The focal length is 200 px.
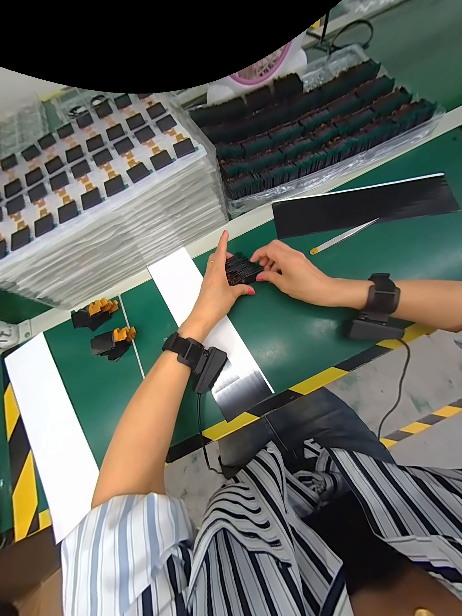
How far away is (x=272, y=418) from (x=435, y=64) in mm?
1309

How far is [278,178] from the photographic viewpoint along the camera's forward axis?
0.376 metres

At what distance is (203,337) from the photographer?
0.285 meters

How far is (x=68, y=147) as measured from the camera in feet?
1.117

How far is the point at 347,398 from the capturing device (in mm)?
925

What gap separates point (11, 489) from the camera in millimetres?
319

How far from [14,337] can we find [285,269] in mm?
512

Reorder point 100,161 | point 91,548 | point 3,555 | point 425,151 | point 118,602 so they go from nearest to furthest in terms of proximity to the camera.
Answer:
point 118,602, point 91,548, point 100,161, point 425,151, point 3,555

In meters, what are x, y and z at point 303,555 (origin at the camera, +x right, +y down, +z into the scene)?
(0.069, 0.235, 0.190)

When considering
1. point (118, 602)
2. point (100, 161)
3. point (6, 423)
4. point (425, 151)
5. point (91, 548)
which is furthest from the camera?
point (425, 151)

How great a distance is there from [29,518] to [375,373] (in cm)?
116.4

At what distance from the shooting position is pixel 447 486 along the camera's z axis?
189 mm

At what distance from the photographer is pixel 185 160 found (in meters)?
0.286

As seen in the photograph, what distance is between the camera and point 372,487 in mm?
216

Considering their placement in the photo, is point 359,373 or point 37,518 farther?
point 359,373

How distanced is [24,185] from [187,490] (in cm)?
118.9

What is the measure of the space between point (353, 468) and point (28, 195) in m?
0.599

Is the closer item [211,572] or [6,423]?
[211,572]

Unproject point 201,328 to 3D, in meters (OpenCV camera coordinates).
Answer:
(-0.041, 0.029, 0.282)

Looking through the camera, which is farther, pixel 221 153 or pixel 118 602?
pixel 221 153

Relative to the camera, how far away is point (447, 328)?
0.257 meters

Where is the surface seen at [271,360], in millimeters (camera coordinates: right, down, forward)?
(66, 84, 321)

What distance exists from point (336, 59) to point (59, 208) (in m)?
0.707
